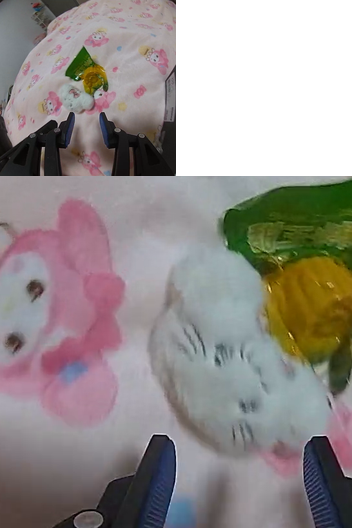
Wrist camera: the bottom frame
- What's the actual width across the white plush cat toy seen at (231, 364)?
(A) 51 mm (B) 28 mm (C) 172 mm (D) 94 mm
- A
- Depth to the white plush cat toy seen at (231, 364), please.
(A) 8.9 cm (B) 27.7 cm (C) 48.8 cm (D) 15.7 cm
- D
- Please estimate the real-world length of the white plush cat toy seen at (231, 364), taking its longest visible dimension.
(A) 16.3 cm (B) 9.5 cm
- B
